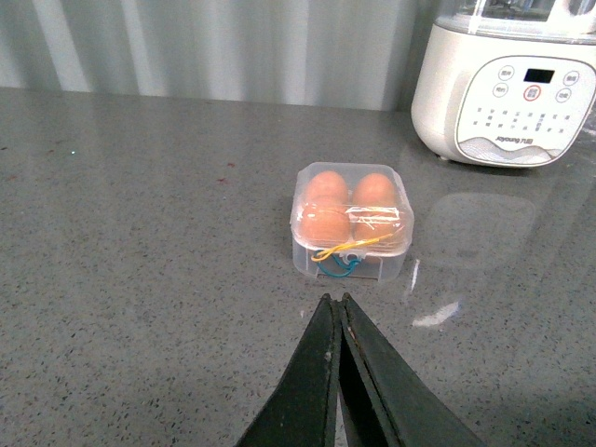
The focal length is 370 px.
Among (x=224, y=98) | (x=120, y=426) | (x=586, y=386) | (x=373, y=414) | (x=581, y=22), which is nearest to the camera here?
(x=373, y=414)

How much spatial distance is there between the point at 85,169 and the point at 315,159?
0.295m

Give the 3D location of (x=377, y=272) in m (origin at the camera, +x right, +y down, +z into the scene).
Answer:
(0.067, 0.036, 0.311)

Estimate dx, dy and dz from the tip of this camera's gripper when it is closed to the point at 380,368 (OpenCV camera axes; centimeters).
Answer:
(0.7, 0.5, -3.1)

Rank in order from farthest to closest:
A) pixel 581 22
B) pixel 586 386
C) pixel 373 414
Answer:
pixel 581 22 > pixel 586 386 > pixel 373 414

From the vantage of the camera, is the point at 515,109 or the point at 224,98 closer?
the point at 515,109

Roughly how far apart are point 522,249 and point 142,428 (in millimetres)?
361

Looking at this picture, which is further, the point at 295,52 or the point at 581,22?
the point at 295,52

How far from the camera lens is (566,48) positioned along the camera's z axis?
0.408 m

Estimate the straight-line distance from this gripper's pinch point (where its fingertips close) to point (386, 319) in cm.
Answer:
19.4

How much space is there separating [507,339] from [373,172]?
0.173 meters

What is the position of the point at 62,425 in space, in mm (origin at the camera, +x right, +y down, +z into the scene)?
(-131, 109, 205)

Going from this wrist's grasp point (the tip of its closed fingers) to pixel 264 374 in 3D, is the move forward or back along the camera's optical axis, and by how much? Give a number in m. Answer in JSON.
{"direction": "forward", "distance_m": 0.135}

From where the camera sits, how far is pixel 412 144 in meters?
0.581

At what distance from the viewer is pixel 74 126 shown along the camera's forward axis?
57.7 centimetres

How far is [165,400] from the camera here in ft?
0.719

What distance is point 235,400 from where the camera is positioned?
0.221 meters

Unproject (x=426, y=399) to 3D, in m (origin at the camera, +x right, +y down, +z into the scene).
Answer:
(0.022, 0.029, 0.064)

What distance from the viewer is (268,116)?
662 mm

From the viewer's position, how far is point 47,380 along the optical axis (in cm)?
22.6

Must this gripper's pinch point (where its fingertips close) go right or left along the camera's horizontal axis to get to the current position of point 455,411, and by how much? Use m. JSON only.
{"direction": "right", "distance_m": 0.087}

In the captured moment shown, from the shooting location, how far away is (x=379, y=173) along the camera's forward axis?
34.2 centimetres

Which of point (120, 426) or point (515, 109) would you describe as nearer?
point (120, 426)

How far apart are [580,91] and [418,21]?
12.54 inches

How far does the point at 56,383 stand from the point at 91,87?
0.680 meters

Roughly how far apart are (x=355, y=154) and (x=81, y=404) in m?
0.439

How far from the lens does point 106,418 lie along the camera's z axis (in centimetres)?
20.9
